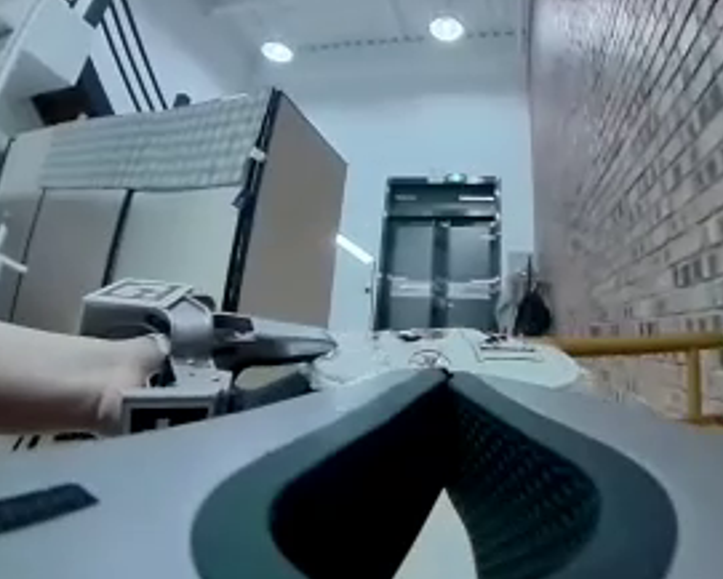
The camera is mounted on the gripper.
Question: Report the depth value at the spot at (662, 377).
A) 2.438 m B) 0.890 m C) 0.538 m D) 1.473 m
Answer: B

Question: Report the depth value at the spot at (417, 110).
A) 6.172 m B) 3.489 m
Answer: A

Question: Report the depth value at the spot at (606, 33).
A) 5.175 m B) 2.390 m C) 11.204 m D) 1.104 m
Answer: D

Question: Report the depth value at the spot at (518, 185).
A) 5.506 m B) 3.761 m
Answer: A

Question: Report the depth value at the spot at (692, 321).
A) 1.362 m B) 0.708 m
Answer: B

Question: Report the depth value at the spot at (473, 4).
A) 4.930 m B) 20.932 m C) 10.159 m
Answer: A

